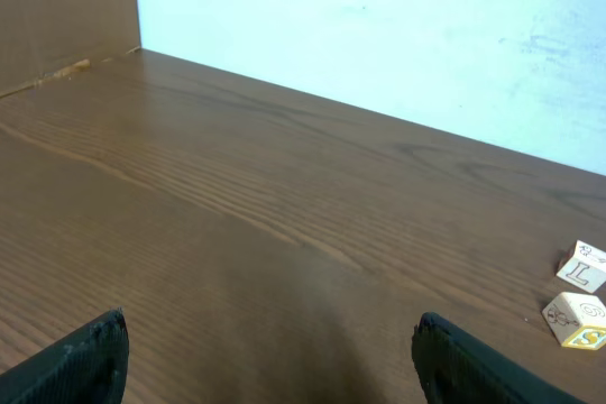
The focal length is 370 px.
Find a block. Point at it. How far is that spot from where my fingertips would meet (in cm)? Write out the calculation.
Where the fingertips would meet: pixel (268, 332), depth ≈ 9.5 cm
Block: pixel (585, 326), depth ≈ 26.4 cm
Forward = object depth - fingertip depth = 26.4 - 9.5 = 16.9 cm
Right of the fingertips ≈ 23.0 cm
Down from the fingertips ≈ 5.6 cm
Straight-line distance = √(forward² + right² + down²) = √(16.9² + 23.0² + 5.6²) = 29.1 cm
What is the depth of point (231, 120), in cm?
50.8
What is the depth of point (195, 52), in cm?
65.7
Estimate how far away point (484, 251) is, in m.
0.358
